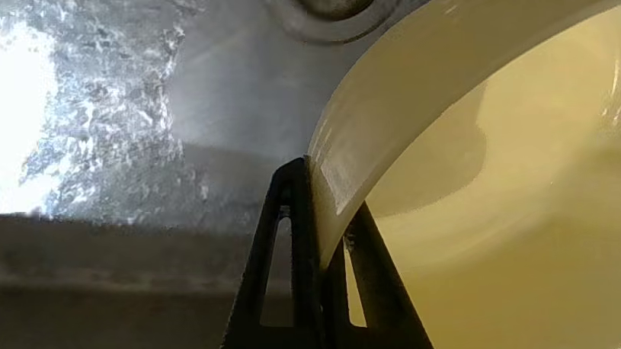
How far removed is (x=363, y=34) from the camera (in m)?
0.39

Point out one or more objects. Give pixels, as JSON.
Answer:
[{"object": "bowl", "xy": [532, 185]}]

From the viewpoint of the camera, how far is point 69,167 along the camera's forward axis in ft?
1.06

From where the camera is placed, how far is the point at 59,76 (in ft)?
0.99

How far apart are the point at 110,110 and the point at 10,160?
7.2cm

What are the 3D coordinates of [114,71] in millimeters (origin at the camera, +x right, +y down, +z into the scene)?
(-128, -67, 316)

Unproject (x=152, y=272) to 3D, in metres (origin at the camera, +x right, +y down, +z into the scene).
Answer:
(-0.123, 0.076, 0.372)

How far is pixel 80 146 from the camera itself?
0.32m

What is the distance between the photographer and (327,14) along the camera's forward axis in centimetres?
36.8

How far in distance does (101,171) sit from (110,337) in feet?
0.37

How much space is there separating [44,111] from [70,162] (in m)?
0.04

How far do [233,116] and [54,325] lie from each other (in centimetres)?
19.0

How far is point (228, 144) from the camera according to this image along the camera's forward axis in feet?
1.21

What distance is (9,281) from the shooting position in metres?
0.32

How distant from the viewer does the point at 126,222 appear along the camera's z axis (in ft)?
1.16
